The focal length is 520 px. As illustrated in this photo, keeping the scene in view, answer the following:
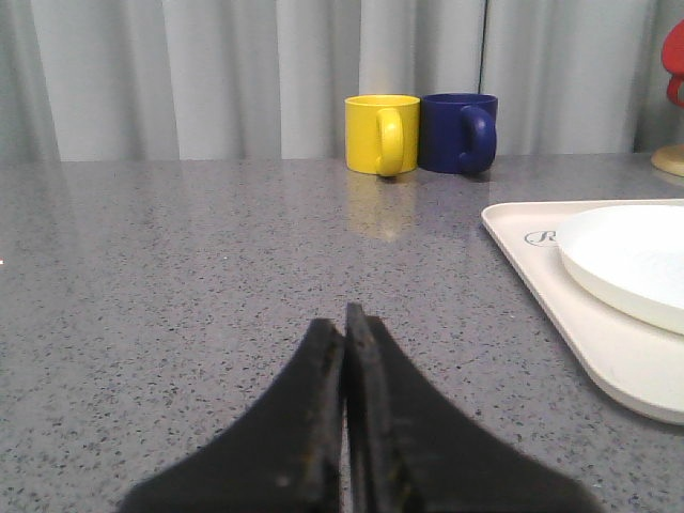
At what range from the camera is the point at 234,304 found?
330 millimetres

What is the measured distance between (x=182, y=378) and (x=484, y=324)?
167 millimetres

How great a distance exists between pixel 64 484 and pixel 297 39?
1.813 ft

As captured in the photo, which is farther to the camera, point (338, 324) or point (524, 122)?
point (524, 122)

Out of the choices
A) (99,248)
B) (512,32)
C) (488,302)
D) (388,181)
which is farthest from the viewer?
(512,32)

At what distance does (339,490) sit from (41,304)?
0.319m

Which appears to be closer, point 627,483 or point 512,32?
point 627,483

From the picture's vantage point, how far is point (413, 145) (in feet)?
2.010

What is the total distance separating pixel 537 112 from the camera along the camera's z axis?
683mm

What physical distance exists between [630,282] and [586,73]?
40.4cm

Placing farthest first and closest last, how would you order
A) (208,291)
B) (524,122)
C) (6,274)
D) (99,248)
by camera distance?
(524,122), (99,248), (6,274), (208,291)

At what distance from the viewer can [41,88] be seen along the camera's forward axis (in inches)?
26.58

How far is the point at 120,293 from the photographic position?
1.141ft

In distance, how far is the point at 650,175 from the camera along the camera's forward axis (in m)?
0.582

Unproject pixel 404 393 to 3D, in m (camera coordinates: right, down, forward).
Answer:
(0.010, 0.025, 0.083)

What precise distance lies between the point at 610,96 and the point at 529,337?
0.494m

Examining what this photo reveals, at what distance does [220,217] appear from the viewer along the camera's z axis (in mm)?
483

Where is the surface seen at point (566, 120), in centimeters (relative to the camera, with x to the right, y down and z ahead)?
(28.8, -14.4, 67.8)

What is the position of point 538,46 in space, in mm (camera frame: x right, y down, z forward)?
(240, -229, 649)

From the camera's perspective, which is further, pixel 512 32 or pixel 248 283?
pixel 512 32

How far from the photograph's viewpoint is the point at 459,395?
9.59 inches

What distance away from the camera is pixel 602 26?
629 millimetres

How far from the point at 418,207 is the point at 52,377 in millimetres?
332
